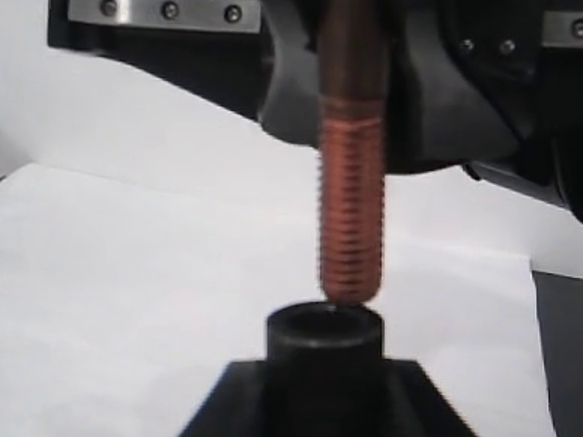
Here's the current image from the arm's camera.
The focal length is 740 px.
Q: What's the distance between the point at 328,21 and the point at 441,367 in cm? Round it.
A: 45 cm
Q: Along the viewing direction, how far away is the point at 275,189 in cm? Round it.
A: 85 cm
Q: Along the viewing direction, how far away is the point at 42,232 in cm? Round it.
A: 71 cm
